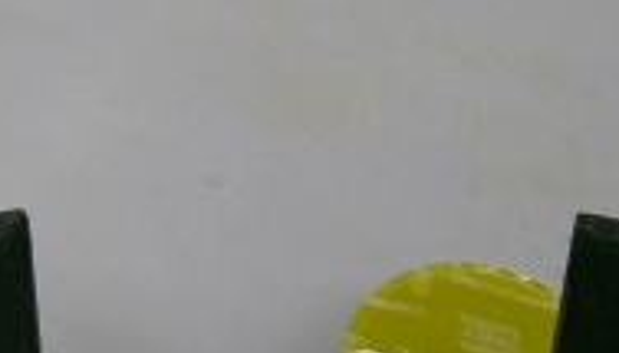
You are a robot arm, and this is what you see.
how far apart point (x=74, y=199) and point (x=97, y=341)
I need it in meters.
0.046 m
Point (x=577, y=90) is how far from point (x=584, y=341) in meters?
0.174 m
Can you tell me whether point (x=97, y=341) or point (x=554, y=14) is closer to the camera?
Point (x=97, y=341)
